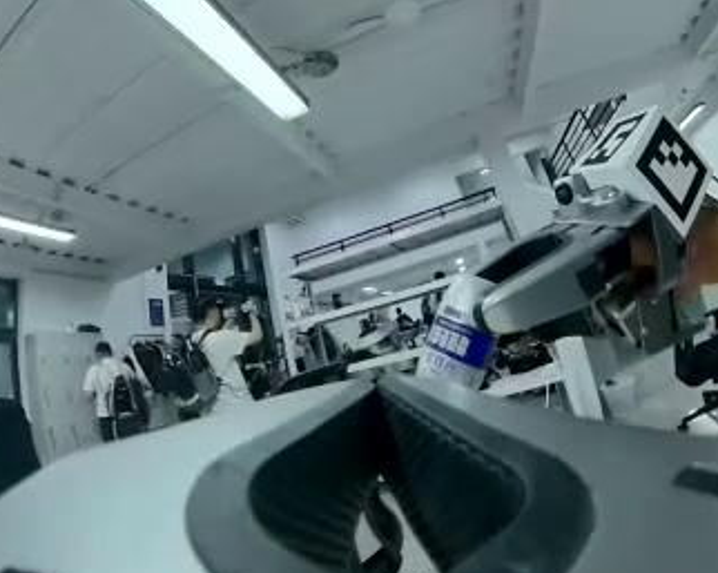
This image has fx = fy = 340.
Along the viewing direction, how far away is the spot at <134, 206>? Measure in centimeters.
The z-distance from the camera to the spot at <134, 206> is 301.4 centimeters.
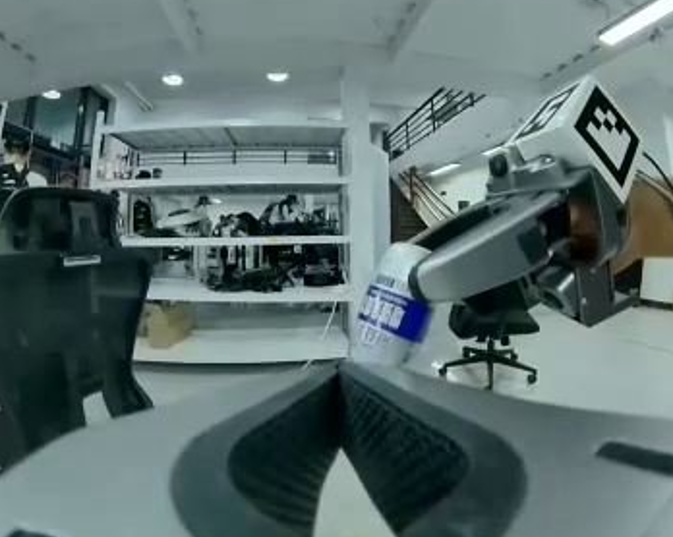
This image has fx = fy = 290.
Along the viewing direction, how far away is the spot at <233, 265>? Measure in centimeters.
The z-distance from the camera to the spot at <233, 265> is 231.3 centimeters.
